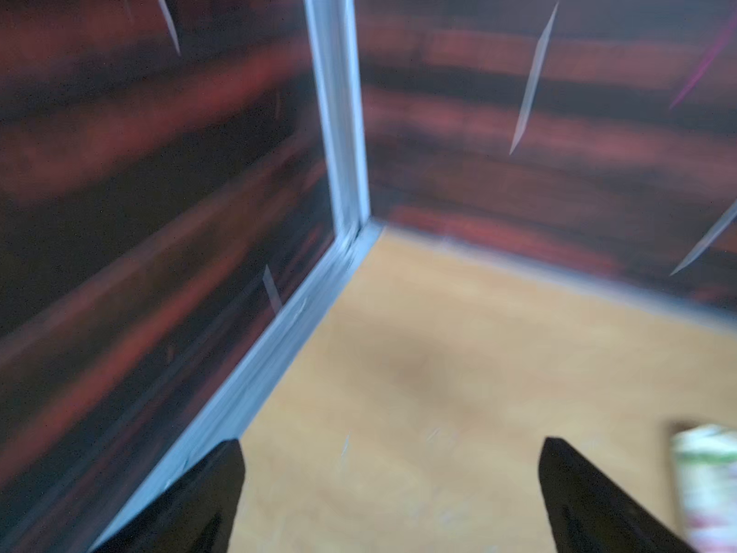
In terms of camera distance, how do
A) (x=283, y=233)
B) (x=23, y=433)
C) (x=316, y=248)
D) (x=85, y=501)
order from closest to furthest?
(x=23, y=433) < (x=85, y=501) < (x=283, y=233) < (x=316, y=248)

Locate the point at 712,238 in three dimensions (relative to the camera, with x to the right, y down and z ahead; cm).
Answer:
(36.0, -3.8, 30.3)

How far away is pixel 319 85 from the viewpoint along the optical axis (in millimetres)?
386

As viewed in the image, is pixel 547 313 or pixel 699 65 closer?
pixel 699 65

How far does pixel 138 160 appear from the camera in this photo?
25.0cm

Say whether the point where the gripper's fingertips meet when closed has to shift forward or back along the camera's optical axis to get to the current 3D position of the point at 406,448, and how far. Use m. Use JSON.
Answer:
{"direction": "forward", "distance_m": 0.195}

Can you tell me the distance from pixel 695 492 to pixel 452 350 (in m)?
0.231

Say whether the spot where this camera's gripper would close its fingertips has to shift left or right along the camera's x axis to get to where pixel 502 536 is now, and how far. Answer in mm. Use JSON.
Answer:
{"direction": "right", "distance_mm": 103}

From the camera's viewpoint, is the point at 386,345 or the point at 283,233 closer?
the point at 386,345

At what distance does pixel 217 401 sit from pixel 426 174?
356mm

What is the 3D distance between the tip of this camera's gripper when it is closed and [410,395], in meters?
0.242

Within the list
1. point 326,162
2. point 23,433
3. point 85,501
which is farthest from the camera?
point 326,162

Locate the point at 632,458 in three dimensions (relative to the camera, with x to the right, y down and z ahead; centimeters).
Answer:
(24.4, 15.7, 27.0)

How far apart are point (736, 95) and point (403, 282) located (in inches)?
13.73

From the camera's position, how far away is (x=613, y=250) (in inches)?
14.07

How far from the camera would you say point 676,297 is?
1.175 feet

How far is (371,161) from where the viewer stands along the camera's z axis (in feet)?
1.408

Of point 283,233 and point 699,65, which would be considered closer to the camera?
point 699,65

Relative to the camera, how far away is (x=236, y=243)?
36.4cm

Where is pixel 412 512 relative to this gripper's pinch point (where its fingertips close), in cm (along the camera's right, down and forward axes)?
(3.2, 13.4, 16.2)

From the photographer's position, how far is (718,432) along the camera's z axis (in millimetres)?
278

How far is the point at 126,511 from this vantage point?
0.959 ft

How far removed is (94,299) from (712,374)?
0.596 metres

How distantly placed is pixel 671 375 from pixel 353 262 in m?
0.402

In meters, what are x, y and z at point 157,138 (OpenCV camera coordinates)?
(-0.166, -0.102, 0.257)

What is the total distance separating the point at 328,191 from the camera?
1.646 ft

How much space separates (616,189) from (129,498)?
0.564 metres
